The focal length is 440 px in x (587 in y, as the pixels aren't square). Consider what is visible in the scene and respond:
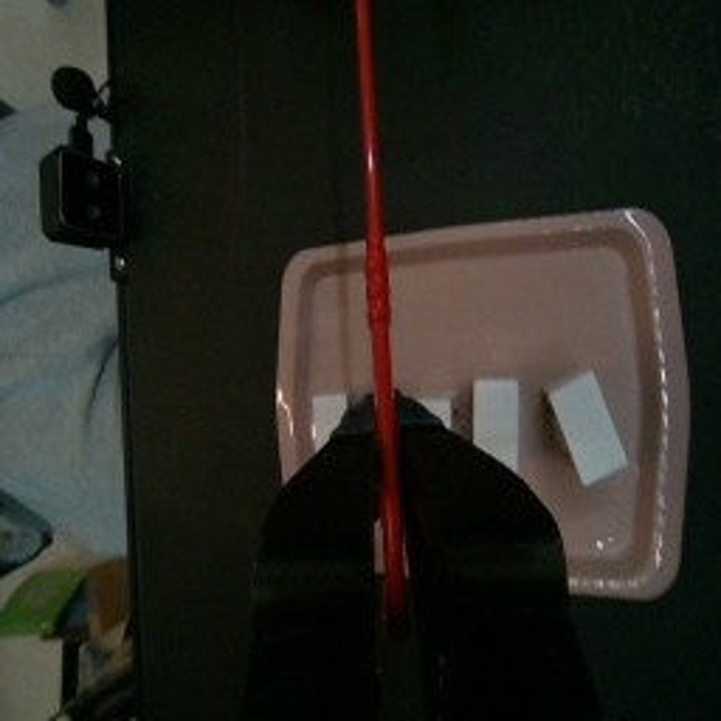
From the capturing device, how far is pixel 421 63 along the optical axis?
27.4 cm

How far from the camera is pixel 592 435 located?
20.4 cm

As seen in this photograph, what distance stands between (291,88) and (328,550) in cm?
28.2

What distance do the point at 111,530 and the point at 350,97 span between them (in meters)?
0.412

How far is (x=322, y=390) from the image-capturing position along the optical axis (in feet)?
0.917

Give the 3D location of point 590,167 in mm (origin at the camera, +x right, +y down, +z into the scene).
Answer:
(125, -79, 242)

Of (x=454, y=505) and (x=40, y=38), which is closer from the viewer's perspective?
(x=454, y=505)

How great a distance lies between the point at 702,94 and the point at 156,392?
362 millimetres

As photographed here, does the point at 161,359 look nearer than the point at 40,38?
Yes

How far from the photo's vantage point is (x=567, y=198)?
9.65 inches

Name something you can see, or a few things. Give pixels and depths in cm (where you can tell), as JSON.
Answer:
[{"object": "knife", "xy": [370, 254]}, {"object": "pink tray", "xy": [623, 283], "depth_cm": 23.3}]

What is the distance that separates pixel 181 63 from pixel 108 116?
0.069 meters

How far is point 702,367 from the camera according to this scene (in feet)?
0.730

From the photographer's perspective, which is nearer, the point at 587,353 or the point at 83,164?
the point at 587,353

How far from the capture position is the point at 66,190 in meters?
0.297

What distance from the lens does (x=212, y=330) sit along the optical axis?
310 mm

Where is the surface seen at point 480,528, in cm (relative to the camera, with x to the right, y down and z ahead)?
(2.0, 2.2, 7.5)

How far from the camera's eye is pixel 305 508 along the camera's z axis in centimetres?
8.1
